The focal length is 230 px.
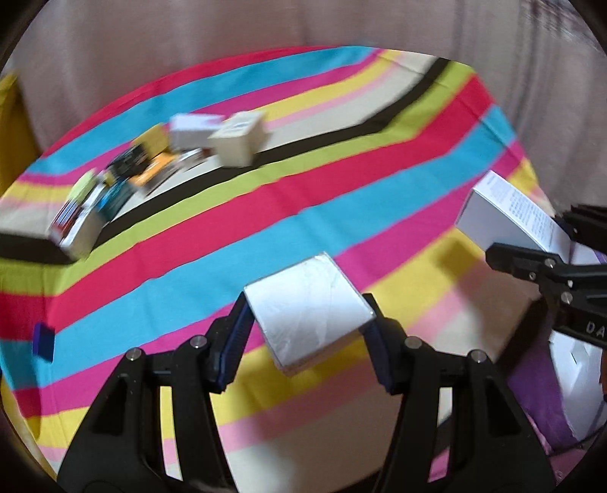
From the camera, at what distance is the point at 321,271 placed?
10.7 centimetres

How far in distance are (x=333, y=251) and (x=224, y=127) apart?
0.739 ft

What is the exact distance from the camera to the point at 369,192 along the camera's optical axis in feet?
0.820

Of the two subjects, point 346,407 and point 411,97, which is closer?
point 346,407

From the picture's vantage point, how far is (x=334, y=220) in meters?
0.225

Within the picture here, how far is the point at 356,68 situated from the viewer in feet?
1.327

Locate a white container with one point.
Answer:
(577, 383)

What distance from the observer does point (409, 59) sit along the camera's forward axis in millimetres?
321

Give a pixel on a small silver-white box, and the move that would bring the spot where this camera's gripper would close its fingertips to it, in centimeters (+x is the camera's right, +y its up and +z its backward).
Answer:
(309,311), offset (0.3, 0.7, 3.6)

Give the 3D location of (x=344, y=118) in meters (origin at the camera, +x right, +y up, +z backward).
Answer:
(0.075, 0.230, -0.375)

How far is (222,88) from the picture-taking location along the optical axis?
13.65 inches

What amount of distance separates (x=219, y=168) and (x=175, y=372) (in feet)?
0.953

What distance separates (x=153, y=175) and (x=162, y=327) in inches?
8.82

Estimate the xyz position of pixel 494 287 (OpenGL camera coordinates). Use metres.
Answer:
(0.183, -0.040, -0.165)

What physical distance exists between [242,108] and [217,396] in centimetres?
43.4

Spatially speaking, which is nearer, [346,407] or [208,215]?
[346,407]

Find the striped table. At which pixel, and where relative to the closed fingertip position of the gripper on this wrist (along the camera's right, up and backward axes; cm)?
[342,197], offset (4.3, 8.6, -11.6)

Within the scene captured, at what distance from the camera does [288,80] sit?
38.9 centimetres

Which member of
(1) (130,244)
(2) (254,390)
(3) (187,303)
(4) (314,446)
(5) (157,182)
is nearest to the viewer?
(4) (314,446)

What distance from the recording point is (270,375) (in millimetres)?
140
